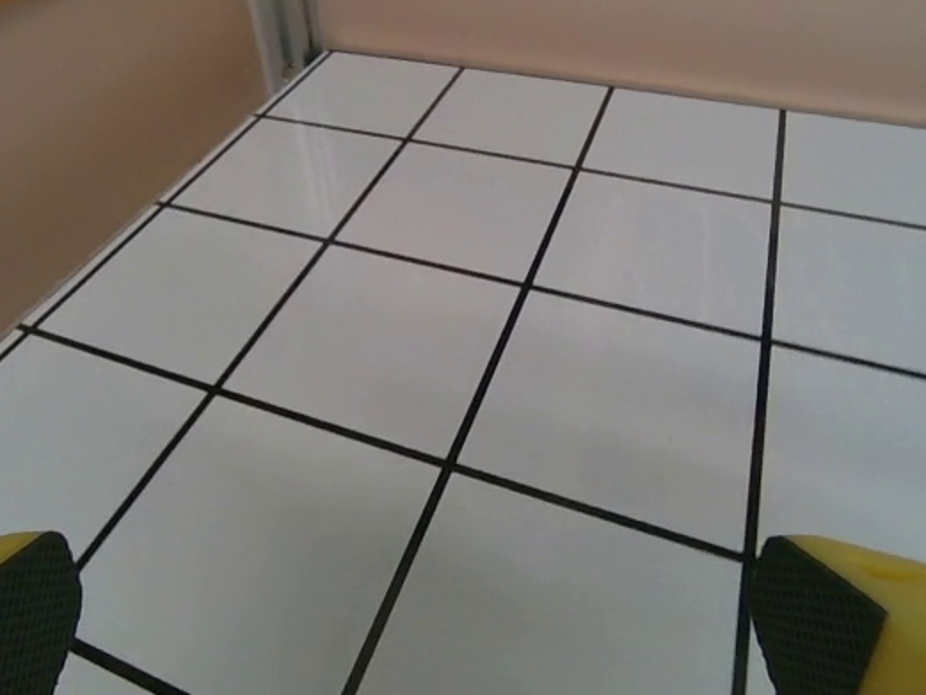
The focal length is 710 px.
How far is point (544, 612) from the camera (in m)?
0.21
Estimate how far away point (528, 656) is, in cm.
20.3
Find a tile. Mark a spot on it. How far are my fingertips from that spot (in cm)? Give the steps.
Where the fingertips would meet: at (416, 567), depth: about 9.4 cm
Tile: at (269, 537), depth: about 23.5 cm
Ahead = object depth - fingertip depth = 23.5 - 9.4 = 14.1 cm
Right of the fingertips: about -4.7 cm
Down from the fingertips: about 4.2 cm
Distance = sqrt(ahead^2 + right^2 + down^2) = sqrt(14.1^2 + (-4.7)^2 + 4.2^2) = 15.4 cm
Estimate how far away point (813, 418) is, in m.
0.26
